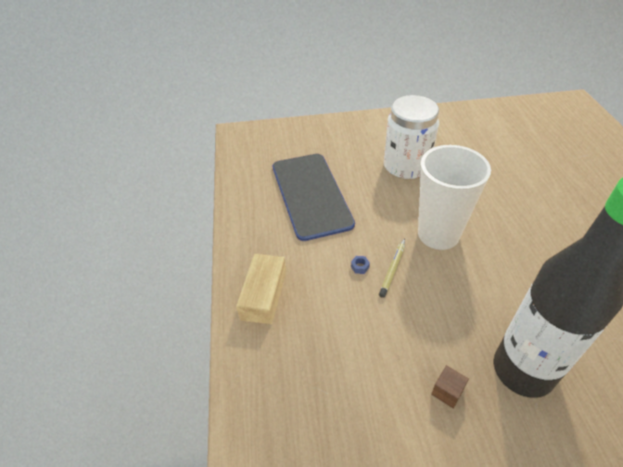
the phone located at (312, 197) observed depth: 0.590m
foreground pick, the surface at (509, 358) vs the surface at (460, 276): the surface at (509, 358)
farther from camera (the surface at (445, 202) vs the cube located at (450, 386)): the surface at (445, 202)
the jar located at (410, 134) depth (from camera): 0.561m
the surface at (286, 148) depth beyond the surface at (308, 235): 0.135m
